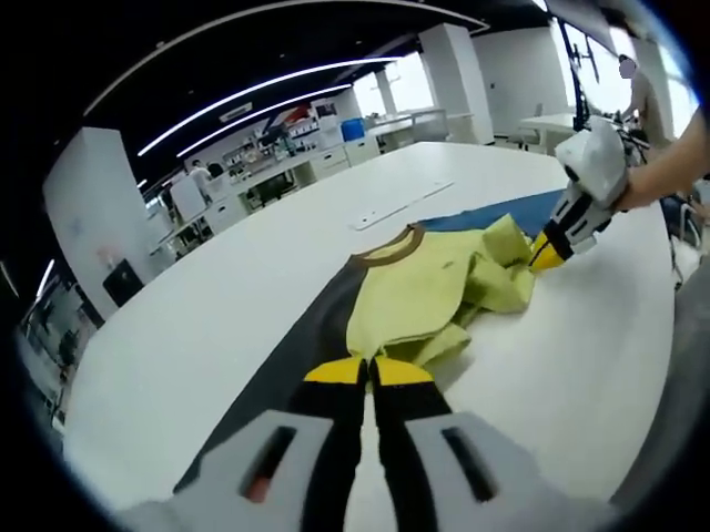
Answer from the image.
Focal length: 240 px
Q: depth from camera for pixel x=409, y=78
a) 102 cm
b) 214 cm
c) 48 cm
d) 450 cm
A: d) 450 cm
Q: Estimate depth: pixel x=315, y=341.
a) 39 cm
b) 27 cm
A: b) 27 cm
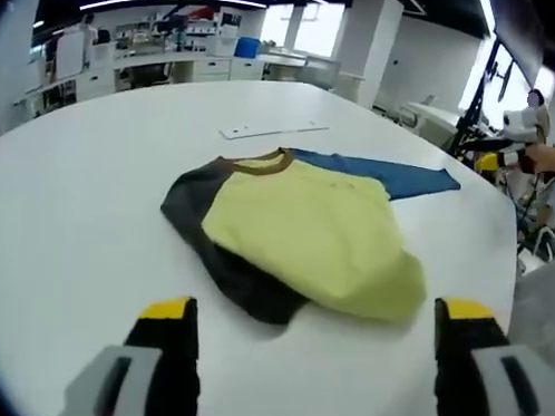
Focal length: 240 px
Q: depth from camera for pixel x=293, y=318
a) 36 cm
b) 11 cm
c) 20 cm
A: c) 20 cm
Q: Estimate depth: pixel x=226, y=396.
a) 23 cm
b) 38 cm
c) 65 cm
d) 13 cm
A: d) 13 cm
